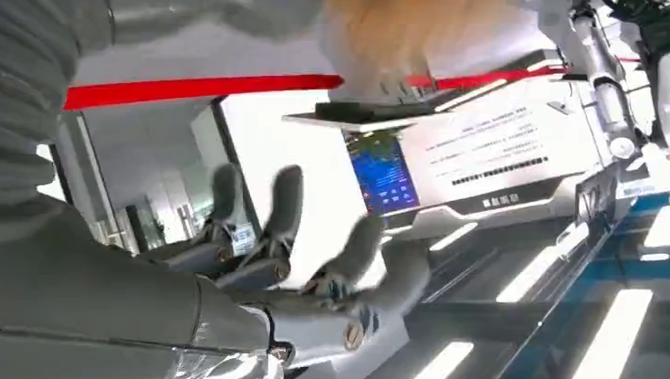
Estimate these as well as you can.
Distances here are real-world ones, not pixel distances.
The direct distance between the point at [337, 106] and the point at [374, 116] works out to 16.4 cm.
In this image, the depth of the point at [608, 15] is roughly 153.9 cm.
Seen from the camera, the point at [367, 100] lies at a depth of 110.2 cm.
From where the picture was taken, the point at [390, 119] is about 101.9 cm away.
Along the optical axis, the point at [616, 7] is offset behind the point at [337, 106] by 34.9 cm.
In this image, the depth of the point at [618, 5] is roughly 148.3 cm.
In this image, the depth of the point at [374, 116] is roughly 101.5 cm.
